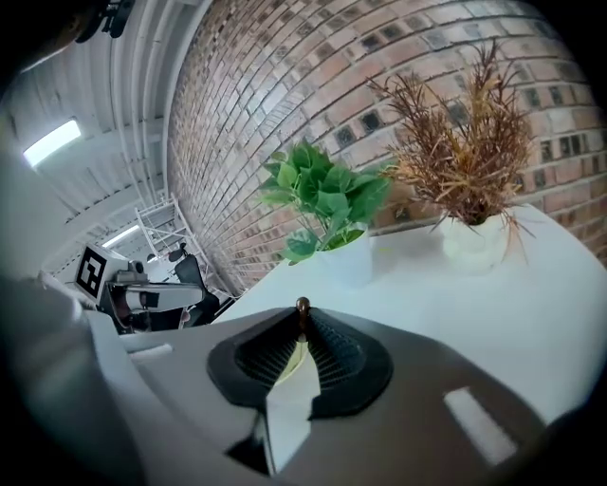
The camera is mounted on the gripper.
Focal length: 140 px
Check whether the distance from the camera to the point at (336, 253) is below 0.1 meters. No
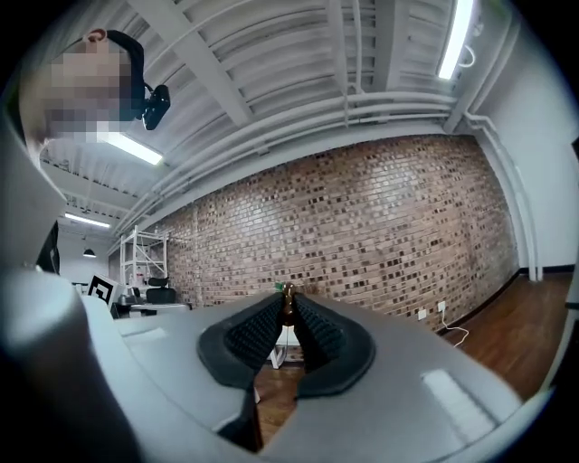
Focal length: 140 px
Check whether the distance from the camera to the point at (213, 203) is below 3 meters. Yes
